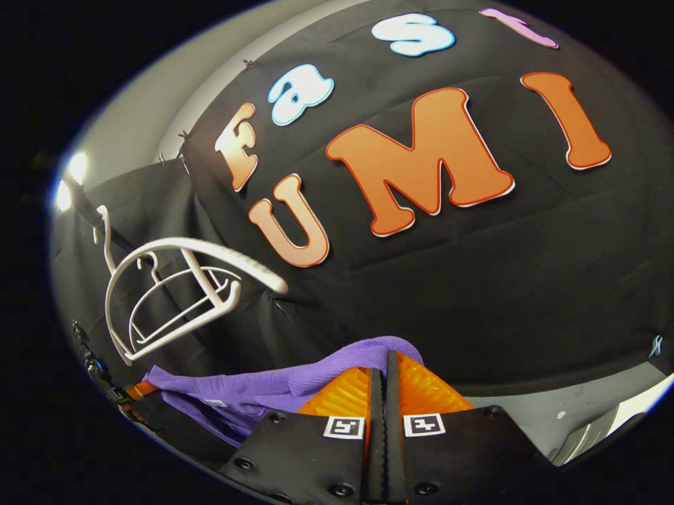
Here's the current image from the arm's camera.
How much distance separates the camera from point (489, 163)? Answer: 36.6cm
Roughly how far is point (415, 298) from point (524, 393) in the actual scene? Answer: 93.1cm
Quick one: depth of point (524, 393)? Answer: 59.6cm
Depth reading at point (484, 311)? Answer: 52.5cm
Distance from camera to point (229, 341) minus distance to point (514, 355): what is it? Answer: 47.0cm
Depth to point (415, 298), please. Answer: 61.9cm
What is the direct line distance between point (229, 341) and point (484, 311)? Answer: 116.6cm
